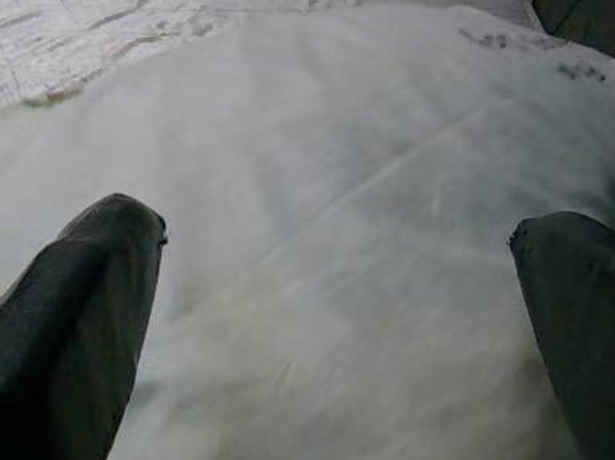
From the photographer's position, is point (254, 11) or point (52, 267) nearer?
point (52, 267)

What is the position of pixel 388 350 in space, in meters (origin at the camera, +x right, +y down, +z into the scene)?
(0.025, 0.037, 0.170)

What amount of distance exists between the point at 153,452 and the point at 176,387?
16 millimetres

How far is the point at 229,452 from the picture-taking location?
0.452 feet

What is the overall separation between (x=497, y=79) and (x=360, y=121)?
11.7cm

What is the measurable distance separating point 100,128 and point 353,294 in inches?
5.35

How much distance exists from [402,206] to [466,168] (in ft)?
0.153

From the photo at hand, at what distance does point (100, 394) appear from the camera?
7.2 cm

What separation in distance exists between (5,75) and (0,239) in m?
0.449

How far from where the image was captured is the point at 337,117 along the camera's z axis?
0.241 m

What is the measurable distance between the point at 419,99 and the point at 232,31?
12.8 centimetres

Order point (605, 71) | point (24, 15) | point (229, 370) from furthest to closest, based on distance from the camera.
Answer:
point (24, 15)
point (605, 71)
point (229, 370)

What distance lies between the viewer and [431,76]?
29.5 cm

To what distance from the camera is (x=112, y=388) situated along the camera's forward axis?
0.077m

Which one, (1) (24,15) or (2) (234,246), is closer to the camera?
(2) (234,246)

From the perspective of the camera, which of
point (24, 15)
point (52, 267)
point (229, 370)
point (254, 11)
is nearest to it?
point (52, 267)

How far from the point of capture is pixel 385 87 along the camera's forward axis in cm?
27.2

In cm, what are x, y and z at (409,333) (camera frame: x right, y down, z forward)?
(3.3, 3.3, 17.9)

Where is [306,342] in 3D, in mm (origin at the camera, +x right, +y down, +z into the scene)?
(0, 33, 161)

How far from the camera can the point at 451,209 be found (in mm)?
222

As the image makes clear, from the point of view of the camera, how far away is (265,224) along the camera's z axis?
0.190 m

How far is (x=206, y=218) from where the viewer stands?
0.622 ft
